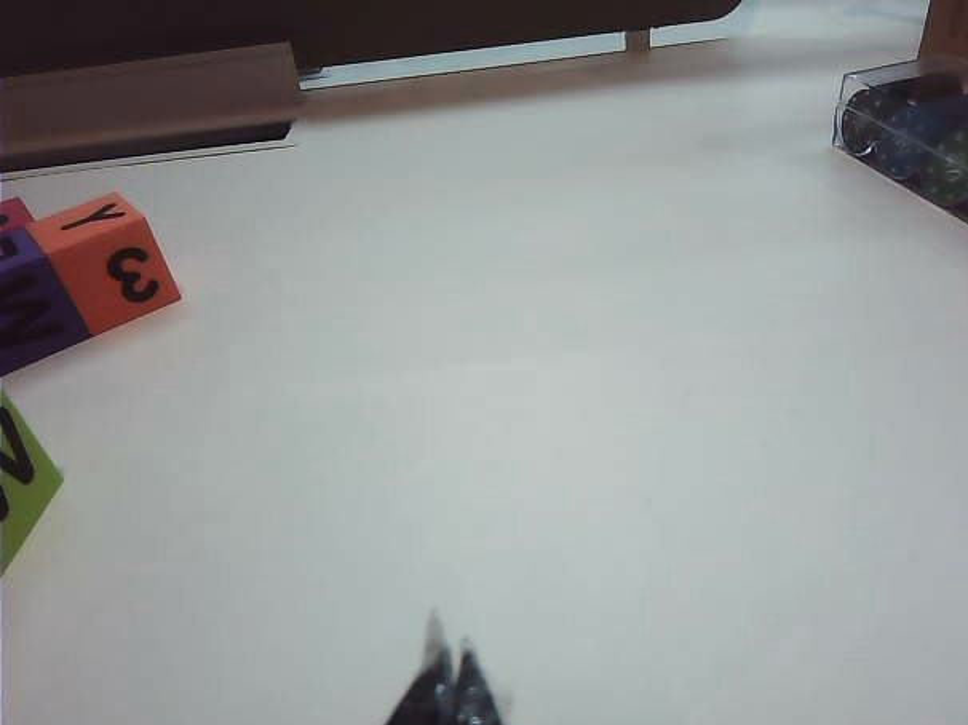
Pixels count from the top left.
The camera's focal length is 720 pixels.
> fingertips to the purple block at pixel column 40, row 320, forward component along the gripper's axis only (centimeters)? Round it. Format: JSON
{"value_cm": 26}
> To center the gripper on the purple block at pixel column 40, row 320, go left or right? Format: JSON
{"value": "left"}
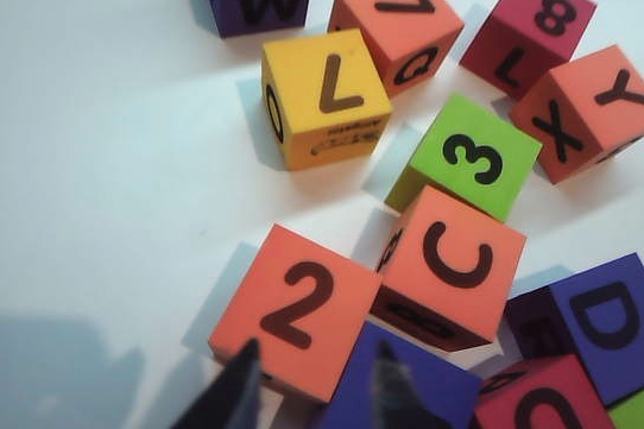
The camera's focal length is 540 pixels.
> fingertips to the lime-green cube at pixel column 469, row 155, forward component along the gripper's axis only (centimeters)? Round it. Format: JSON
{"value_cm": 16}
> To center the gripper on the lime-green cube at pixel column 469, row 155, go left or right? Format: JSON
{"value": "right"}
